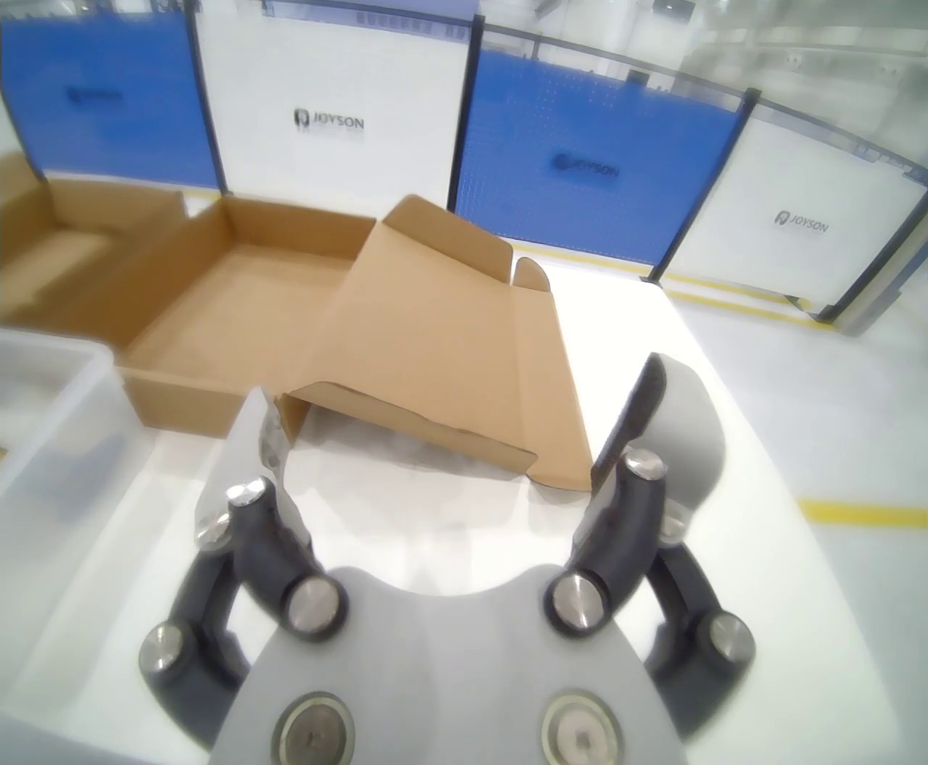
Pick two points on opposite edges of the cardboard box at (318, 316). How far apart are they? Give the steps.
Actual size ≈ 48.8 cm
Opposite edges: (97, 284), (565, 353)
Size in the image = √((565 - 97)² + (353 - 284)²) = 473 px
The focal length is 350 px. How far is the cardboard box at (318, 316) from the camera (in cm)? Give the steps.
Distance from the camera = focal length × actual size / size in the image = 350 × 48.8 / 473 = 36.1 cm
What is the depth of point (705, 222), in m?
2.250
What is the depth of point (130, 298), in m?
0.335
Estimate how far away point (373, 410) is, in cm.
25.1
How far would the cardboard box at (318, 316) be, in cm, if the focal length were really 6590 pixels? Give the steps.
Distance from the camera = focal length × actual size / size in the image = 6590 × 48.8 / 473 = 679.9 cm
